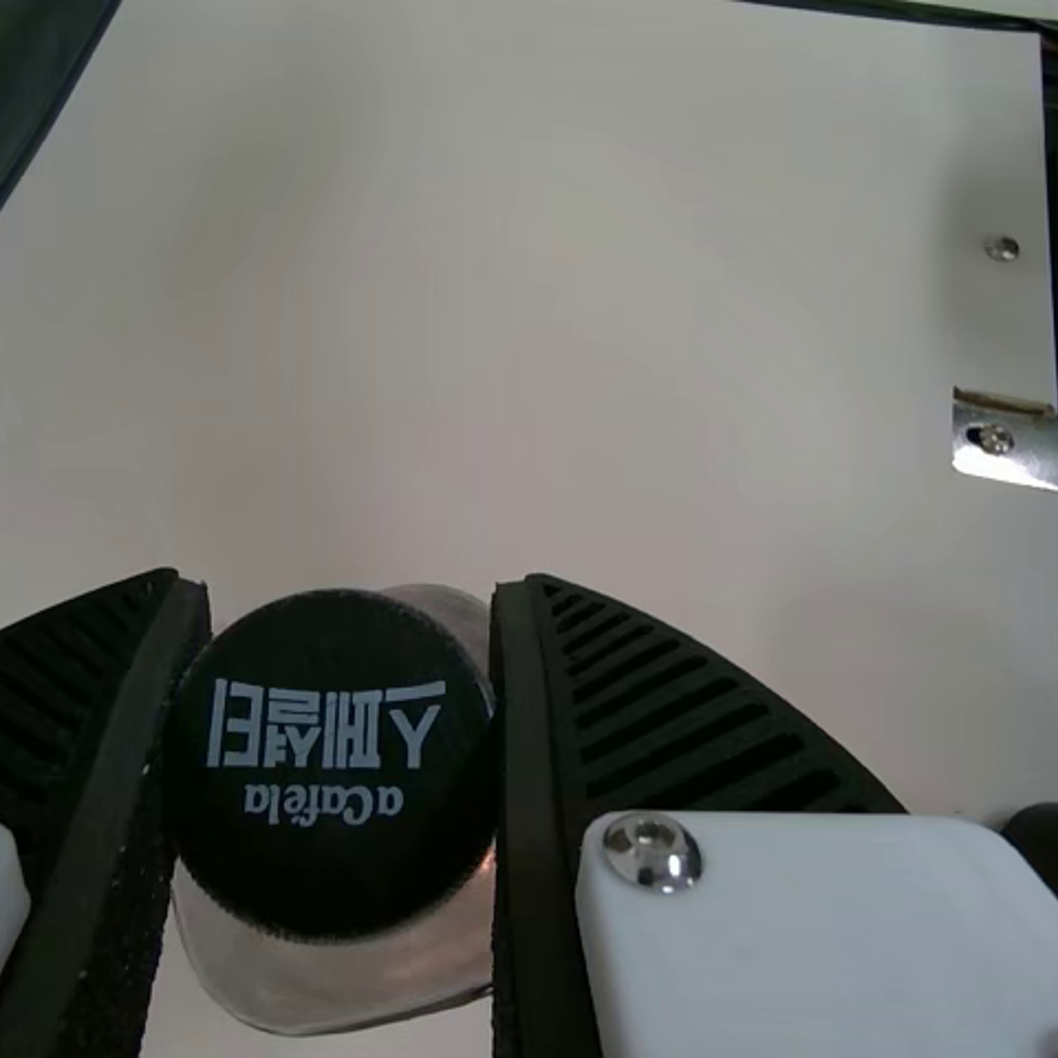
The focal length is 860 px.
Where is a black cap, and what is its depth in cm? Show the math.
Location: (329, 739)
Edges: (318, 591), (345, 934)
Span in pixels = √((345 − 318)² + (934 − 591)²) = 344 px
True span ≈ 3.8 cm
Depth = focal length × true span / span in pixels = 860 × 3.8 / 344 = 9.5 cm
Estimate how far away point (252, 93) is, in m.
0.416
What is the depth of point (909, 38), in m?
0.420
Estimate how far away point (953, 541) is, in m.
0.311
